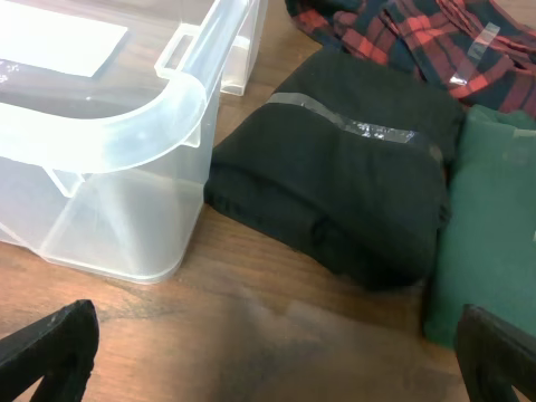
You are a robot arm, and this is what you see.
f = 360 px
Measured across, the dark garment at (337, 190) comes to 5.1 inches.
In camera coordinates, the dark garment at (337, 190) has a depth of 7.8 inches.
